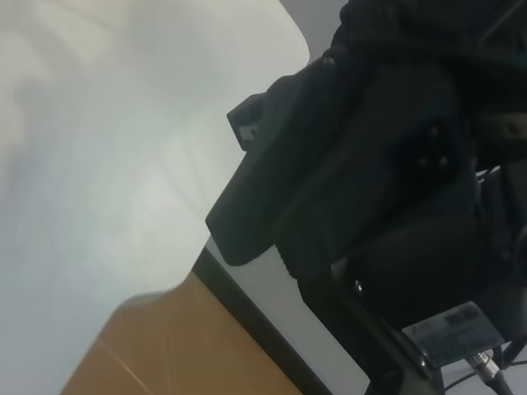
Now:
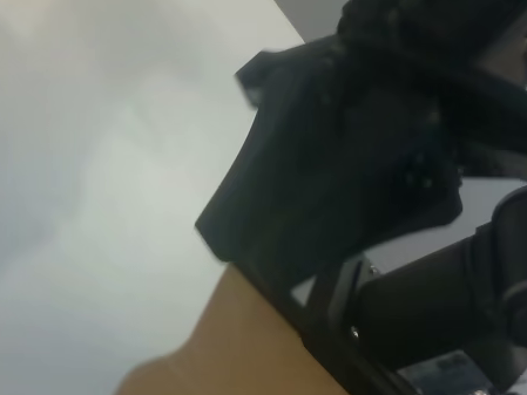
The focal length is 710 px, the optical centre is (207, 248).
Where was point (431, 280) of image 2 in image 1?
[440, 226]
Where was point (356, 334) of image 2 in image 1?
[359, 288]
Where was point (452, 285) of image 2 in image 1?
[464, 228]
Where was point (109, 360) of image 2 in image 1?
[100, 286]
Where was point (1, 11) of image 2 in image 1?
out of view
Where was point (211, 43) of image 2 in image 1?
out of view
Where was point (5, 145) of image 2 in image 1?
out of view
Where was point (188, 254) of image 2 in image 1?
[181, 194]
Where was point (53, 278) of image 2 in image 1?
[37, 192]
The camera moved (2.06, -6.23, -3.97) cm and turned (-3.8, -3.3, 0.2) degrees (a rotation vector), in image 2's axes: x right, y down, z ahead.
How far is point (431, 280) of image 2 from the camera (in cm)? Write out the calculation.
In image 1: (440, 226)
Lens distortion: small
Corrected for the turn = (440, 226) rotated by (3.8, 3.3, -0.2) degrees = (487, 177)
Shift in y = 177 - 280 = -103 px
Pixels from centre = 177 - 248 = -71 px
Depth = (focal length × move down - pixels from centre × move ahead) / shift = (710 × (-6.23) - (-71) × (-3.97)) / (-103) = (-4423.3 - 281.87) / (-103) = -4705.17 / (-103) = 45.7 cm
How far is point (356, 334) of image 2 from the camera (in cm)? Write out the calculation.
In image 1: (359, 288)
Lens distortion: small
Corrected for the turn = (359, 288) rotated by (3.8, 3.3, -0.2) degrees = (402, 240)
Shift in y = 240 - 334 = -94 px
Pixels from centre = 240 - 248 = -8 px
Depth = (focal length × move down - pixels from centre × move ahead) / shift = (710 × (-6.23) - (-8) × (-3.97)) / (-94) = (-4423.3 - 31.76) / (-94) = -4455.06 / (-94) = 47.4 cm
